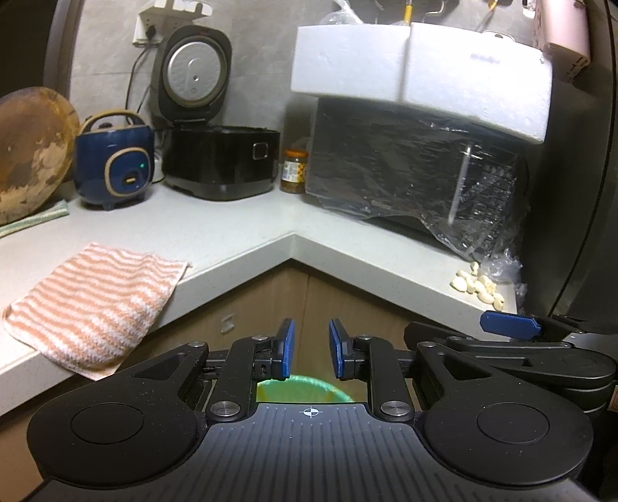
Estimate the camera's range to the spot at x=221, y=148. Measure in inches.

23.5

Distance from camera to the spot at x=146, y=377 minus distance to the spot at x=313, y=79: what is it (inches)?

-18.5

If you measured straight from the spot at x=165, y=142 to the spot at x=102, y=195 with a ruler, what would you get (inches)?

9.6

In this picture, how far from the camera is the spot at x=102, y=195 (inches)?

19.9

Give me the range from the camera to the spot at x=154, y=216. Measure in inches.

20.9

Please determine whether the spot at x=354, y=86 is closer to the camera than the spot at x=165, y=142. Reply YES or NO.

YES

